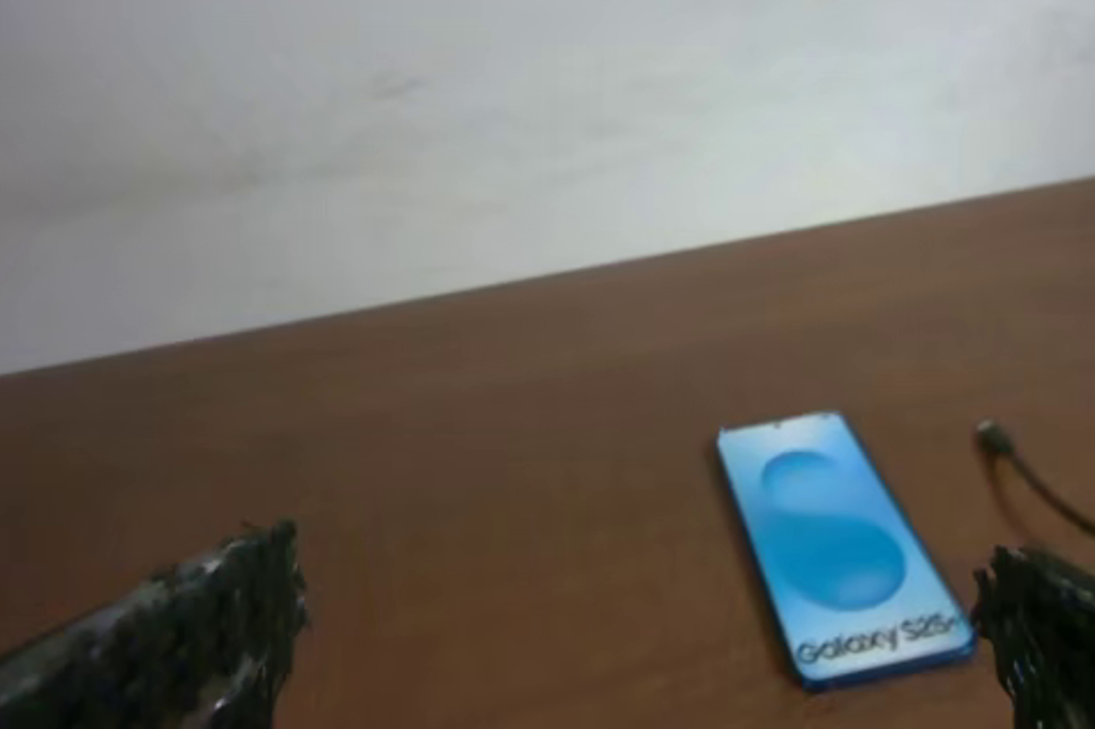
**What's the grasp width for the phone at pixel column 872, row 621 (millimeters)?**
That'd be about 74 mm.

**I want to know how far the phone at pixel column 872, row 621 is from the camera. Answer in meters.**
The depth is 0.311 m.

